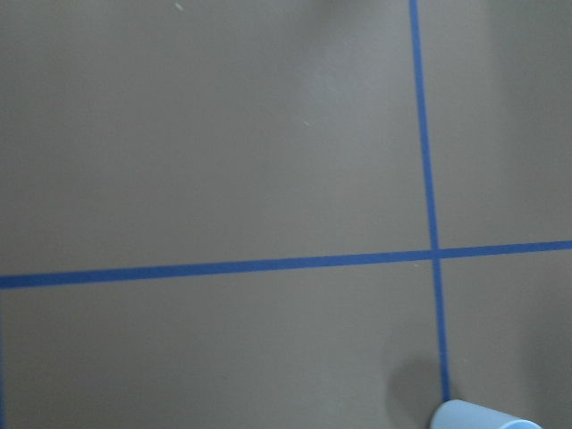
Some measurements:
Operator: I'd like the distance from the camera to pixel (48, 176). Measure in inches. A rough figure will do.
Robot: 14 in
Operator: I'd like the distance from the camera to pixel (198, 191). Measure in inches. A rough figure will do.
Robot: 15 in
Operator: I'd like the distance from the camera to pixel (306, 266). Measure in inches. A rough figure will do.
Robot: 16 in
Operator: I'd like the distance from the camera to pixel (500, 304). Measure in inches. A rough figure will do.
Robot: 19 in
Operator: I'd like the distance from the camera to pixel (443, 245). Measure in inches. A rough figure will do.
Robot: 18 in
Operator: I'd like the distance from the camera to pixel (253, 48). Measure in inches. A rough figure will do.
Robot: 16 in
